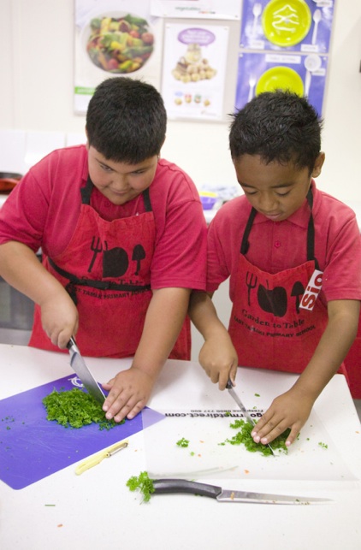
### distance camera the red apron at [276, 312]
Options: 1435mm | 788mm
1435mm

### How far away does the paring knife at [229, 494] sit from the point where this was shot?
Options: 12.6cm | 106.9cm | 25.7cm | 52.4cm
106.9cm

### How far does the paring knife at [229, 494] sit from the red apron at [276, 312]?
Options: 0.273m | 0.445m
0.445m

